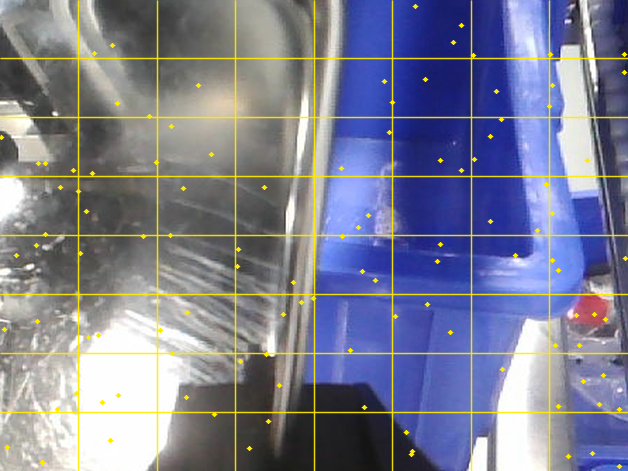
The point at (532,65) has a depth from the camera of 36.4 centimeters.
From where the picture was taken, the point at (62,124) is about 19.4 centimeters away.
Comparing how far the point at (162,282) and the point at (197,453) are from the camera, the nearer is the point at (197,453).
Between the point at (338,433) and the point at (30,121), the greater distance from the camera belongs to the point at (30,121).
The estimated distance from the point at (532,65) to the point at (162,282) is 26.0 centimeters.
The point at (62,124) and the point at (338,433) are 13.2 centimeters apart.
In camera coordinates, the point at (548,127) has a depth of 31.7 centimeters.
